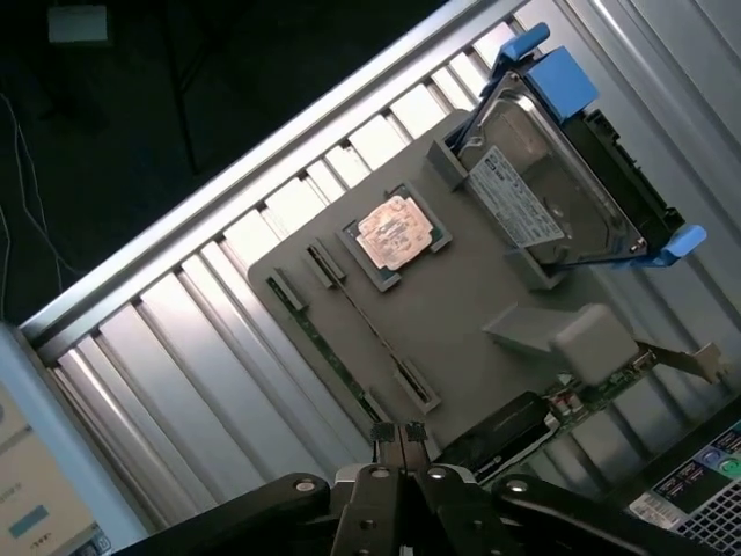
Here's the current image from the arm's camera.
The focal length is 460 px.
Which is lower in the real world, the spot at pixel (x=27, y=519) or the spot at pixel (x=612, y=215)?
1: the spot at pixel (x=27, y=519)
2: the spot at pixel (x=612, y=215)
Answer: 1
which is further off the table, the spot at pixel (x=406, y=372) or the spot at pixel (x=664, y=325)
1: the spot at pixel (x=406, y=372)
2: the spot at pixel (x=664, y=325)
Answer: 1
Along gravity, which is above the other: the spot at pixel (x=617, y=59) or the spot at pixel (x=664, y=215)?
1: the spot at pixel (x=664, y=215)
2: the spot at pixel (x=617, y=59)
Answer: 1
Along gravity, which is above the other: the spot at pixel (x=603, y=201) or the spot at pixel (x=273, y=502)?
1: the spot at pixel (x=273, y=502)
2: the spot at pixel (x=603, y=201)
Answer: 1
